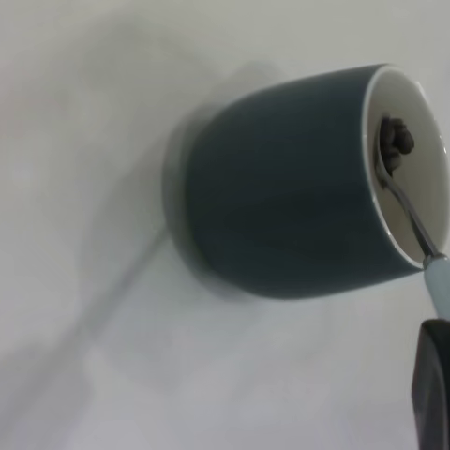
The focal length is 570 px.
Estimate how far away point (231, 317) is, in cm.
27.1
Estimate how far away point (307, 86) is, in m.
0.23
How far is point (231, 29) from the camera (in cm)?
30.8
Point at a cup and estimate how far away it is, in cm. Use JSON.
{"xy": [292, 219], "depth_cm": 21.9}
